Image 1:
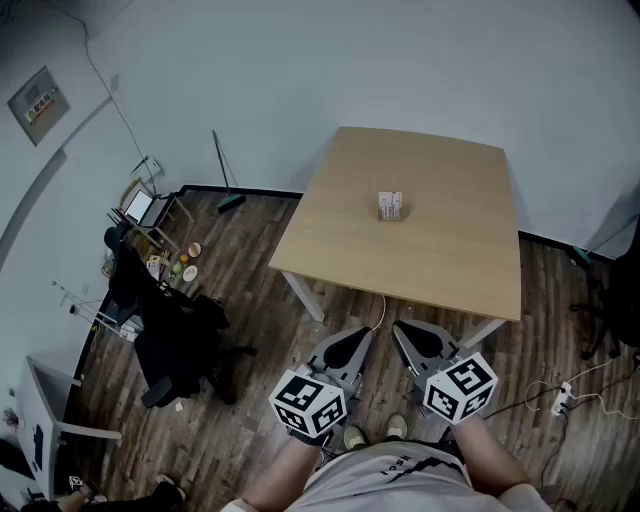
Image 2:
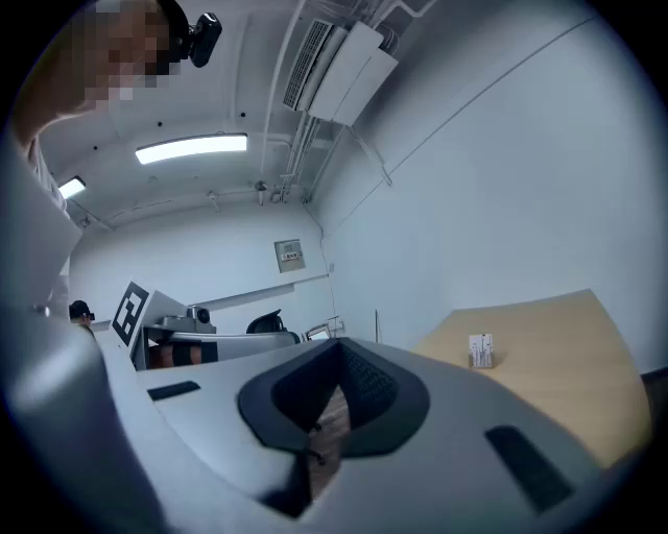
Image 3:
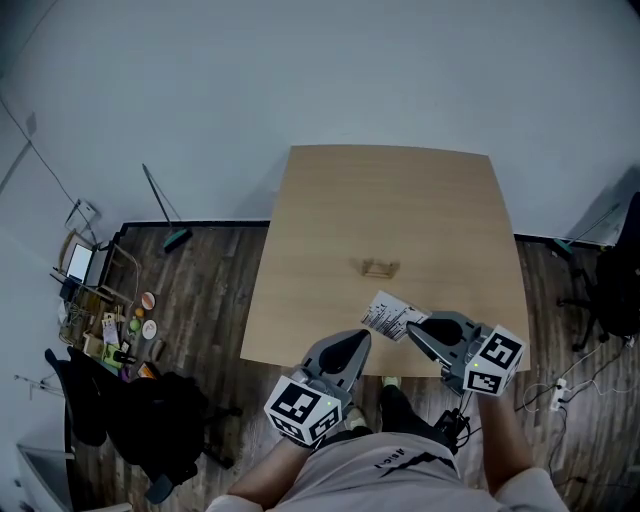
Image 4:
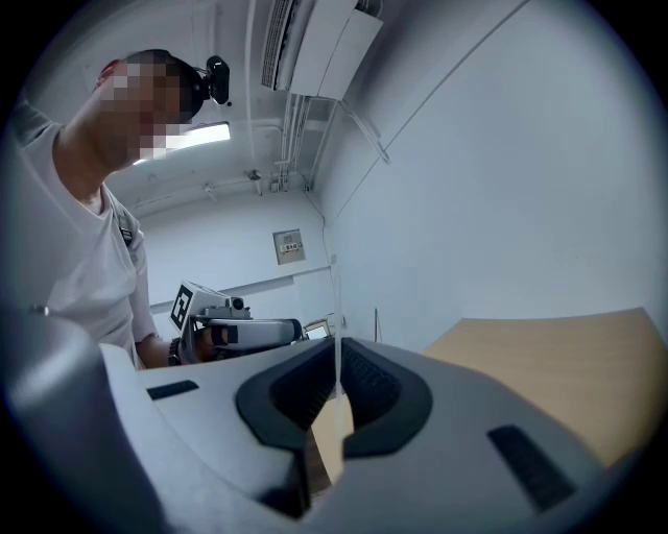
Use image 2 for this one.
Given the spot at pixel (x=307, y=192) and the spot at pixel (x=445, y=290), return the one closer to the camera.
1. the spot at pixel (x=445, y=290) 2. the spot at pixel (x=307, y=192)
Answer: 1
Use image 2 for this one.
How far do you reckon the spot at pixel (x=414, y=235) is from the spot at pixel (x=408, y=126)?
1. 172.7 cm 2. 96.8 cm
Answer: 2
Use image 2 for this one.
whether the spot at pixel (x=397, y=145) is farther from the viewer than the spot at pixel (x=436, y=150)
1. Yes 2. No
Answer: 1
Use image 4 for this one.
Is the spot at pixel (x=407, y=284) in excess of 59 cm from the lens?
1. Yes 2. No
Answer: 1
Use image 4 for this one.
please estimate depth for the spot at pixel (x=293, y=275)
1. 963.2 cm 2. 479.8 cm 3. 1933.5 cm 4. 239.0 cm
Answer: 4
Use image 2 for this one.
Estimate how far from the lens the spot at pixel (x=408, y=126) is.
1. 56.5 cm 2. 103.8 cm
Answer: 2
